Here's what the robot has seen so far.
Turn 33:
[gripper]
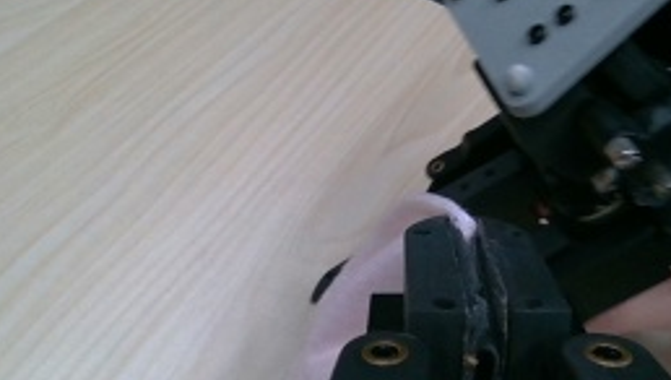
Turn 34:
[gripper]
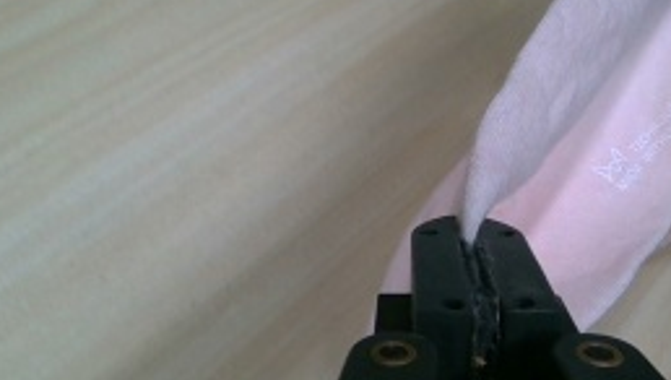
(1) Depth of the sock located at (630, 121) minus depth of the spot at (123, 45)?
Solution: -7.4 cm
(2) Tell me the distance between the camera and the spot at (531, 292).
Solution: 7.9 cm
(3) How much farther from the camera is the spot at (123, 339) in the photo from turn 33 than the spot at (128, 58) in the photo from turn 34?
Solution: 4.6 cm
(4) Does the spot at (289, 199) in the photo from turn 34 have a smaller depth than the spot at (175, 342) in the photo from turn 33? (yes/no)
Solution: yes
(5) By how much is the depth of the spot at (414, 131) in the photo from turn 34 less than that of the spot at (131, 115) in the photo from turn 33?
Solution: 11.4 cm
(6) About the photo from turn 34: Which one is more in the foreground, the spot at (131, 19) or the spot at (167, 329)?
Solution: the spot at (167, 329)
